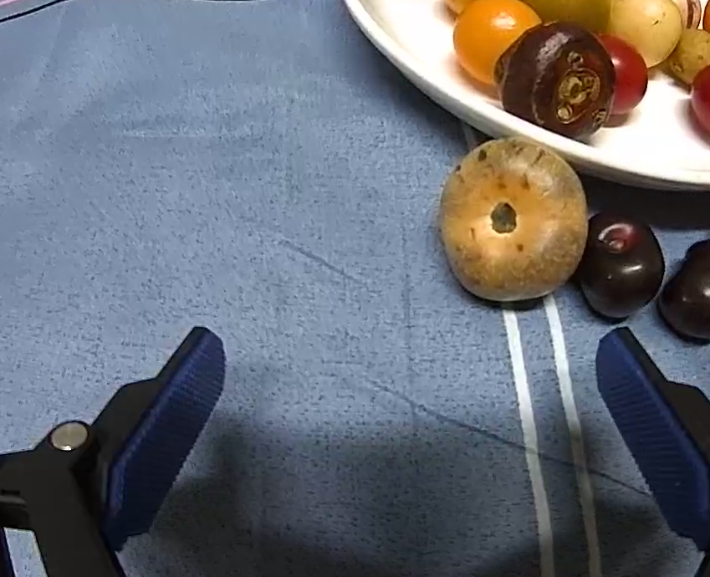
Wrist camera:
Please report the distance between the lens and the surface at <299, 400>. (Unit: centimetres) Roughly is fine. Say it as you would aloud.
fourteen centimetres
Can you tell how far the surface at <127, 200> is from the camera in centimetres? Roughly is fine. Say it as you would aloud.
seventeen centimetres
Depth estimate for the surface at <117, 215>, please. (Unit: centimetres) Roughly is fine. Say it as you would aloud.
seventeen centimetres
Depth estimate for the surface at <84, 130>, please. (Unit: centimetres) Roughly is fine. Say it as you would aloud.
nineteen centimetres
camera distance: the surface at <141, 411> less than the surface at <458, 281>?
yes
